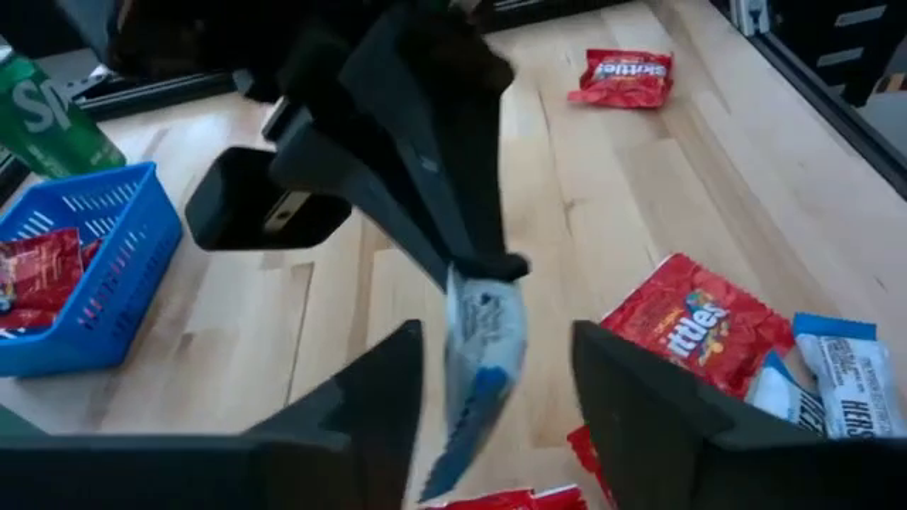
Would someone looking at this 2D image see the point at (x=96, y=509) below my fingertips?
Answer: yes
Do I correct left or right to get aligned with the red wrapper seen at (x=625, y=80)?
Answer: right
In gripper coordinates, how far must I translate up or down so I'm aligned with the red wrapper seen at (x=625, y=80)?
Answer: 2.6 in up
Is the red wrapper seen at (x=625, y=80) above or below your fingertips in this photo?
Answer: above
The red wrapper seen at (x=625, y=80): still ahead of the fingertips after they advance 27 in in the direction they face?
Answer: no
